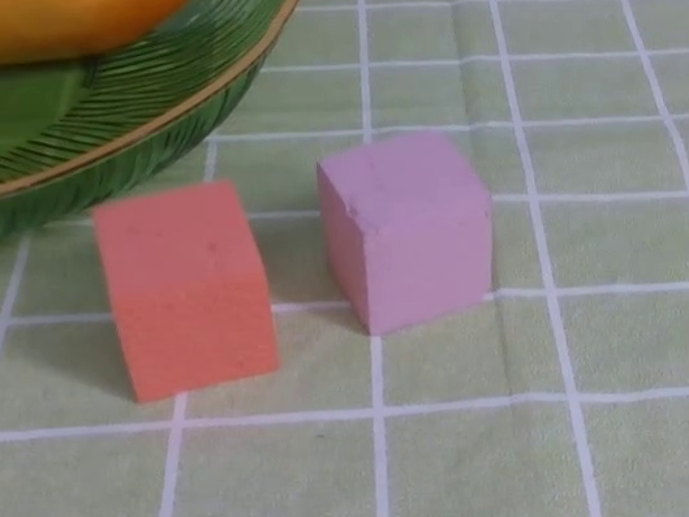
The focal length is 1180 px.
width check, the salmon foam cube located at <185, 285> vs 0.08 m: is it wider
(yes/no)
No.
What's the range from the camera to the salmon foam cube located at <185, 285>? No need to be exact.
0.27 m.
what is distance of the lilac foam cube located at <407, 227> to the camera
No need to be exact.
0.29 m.
